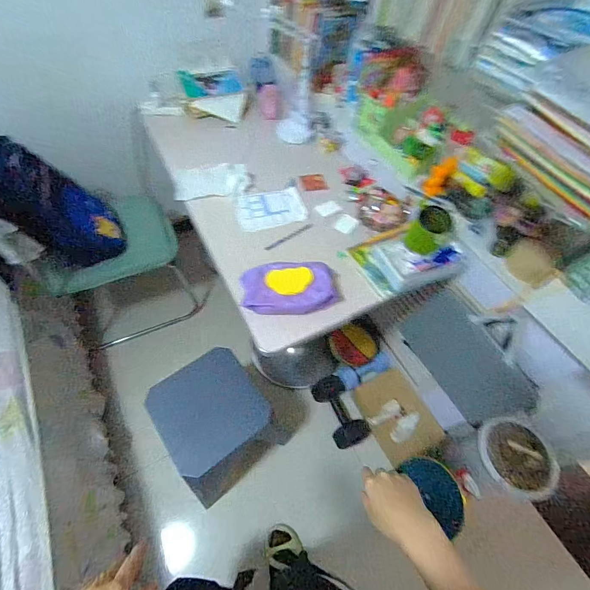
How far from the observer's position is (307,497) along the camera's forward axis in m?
1.329

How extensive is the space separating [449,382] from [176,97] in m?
1.463

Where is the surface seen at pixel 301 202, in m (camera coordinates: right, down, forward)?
(0.021, -0.293, 1.029)

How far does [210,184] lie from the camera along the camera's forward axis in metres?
1.018

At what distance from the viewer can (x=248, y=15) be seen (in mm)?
1220

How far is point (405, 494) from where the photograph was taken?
17.79 inches

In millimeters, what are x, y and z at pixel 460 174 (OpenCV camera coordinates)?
(428, -313, 845)

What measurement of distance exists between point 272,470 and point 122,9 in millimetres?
1786

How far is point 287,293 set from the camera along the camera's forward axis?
791mm

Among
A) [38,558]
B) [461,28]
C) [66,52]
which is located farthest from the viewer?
[66,52]

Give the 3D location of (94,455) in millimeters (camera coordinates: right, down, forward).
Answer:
(-641, 510, 1046)

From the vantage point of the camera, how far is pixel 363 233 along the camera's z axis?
98.8cm

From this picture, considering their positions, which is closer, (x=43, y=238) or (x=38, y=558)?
(x=38, y=558)

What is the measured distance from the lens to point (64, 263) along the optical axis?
114.6 cm

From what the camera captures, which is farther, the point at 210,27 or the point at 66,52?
the point at 210,27

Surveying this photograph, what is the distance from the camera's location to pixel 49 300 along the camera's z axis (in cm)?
108.2

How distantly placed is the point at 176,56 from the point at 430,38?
0.973 m

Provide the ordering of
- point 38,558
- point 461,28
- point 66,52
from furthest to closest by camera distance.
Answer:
1. point 66,52
2. point 38,558
3. point 461,28

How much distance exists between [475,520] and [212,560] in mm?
932

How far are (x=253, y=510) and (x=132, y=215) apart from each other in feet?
4.173

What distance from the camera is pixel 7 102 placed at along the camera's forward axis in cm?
101.5

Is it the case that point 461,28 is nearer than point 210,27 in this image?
Yes

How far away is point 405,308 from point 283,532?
893mm
